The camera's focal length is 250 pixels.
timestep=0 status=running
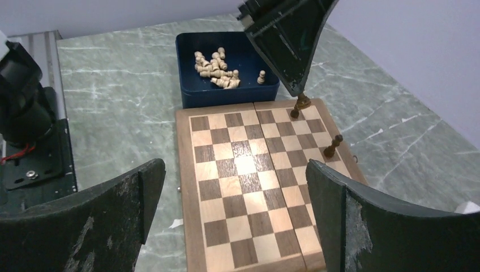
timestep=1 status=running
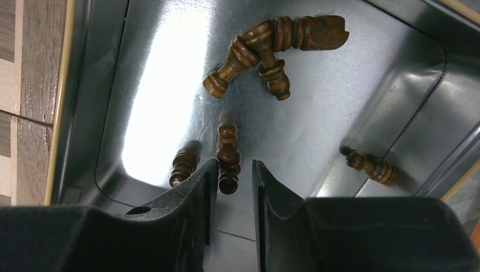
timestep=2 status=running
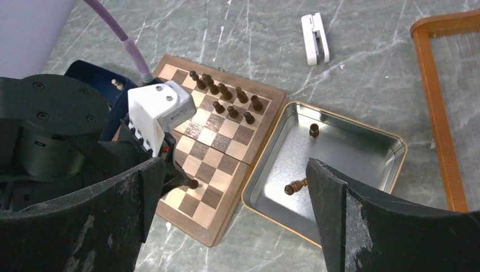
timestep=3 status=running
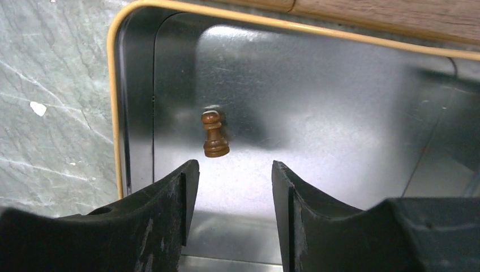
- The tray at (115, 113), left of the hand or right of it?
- left
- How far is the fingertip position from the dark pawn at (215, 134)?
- 23 mm
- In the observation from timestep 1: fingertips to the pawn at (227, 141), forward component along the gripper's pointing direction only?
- 11 mm
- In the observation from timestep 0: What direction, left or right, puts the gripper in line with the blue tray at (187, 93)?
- left
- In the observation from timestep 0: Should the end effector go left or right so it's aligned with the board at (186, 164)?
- left
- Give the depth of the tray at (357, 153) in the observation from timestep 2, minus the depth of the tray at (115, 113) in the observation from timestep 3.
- 290 mm
